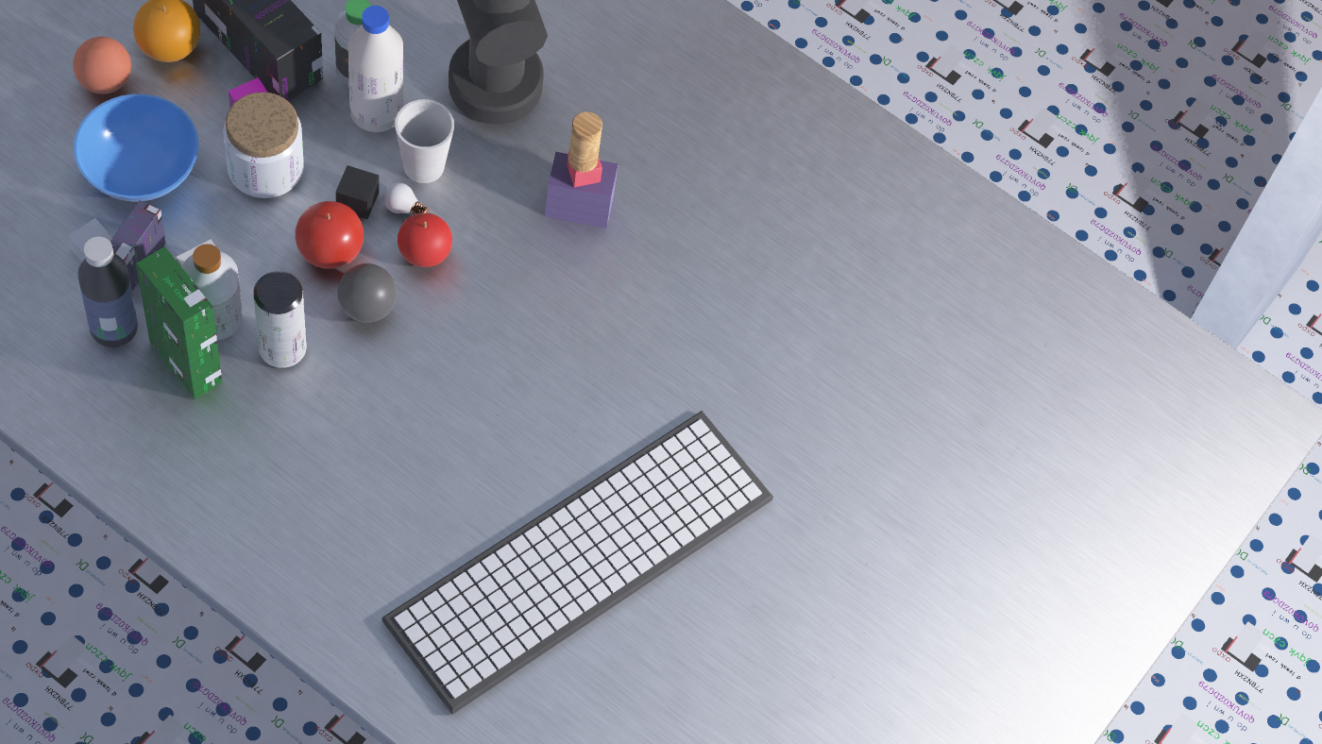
Which one is more in the foreground, the spot at x=277, y=329 or the spot at x=348, y=719?
A) the spot at x=277, y=329 B) the spot at x=348, y=719
Answer: A
Estimate how far from the lens the spot at x=256, y=155 is.
A) 3 ft B) 1 ft C) 5 ft D) 10 ft
Answer: D
Measure how far the spot at x=541, y=73 and the spot at x=117, y=353 are from each other. Roughly is fine.
Answer: 2 ft
